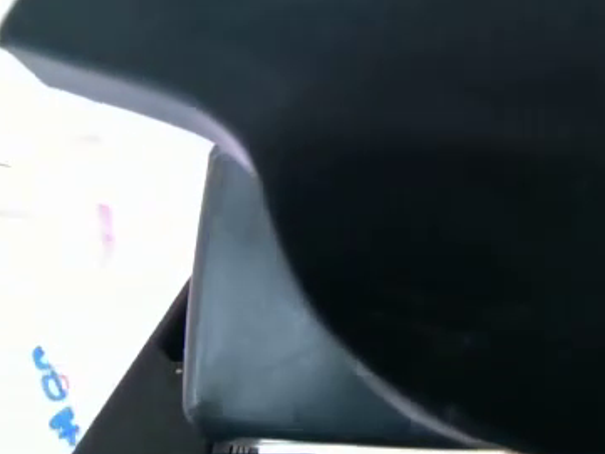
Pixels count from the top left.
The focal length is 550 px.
Say whether the point at (86, 407) is located less than 20 inches from the camera that shot this. True or false?
Answer:
True.
Tell me the distance between the camera and the point at (29, 384). Roughly is fine.
Answer:
About 11 inches.
Depth estimate for the point at (12, 369), please. Roughly is fine.
Answer:
About 11 inches.
Camera-to-point at (7, 421) range? Roughly is fine.
Answer:
About 11 inches.
What's the distance between the point at (86, 407) and the point at (29, 384)? Roughly is fine.
Answer:
About 1 inch.
The point at (12, 369) from the point at (7, 421), distance? Roughly is fine.
Answer:
About 1 inch.
